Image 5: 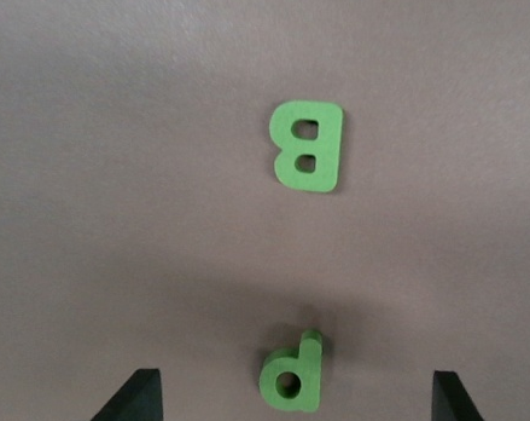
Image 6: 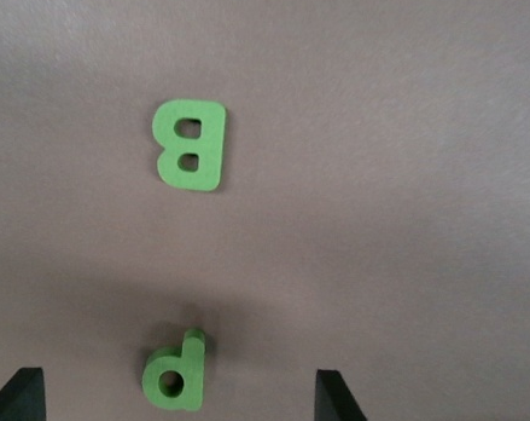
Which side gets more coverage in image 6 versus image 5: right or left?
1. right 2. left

1

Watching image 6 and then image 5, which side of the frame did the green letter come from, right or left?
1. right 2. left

2

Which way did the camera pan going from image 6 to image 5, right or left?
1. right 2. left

2

